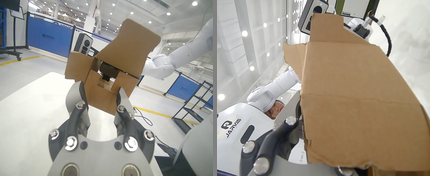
What depth would a depth sensor at the camera report for the carton wall located at (361, 110) in feet?
Answer: 0.2 ft
Determine whether the point at (419, 1) or the point at (227, 77) is closer to the camera.
Answer: The point at (419, 1)
How far from the camera would you say the point at (281, 25) is in feet?
Answer: 21.4 ft
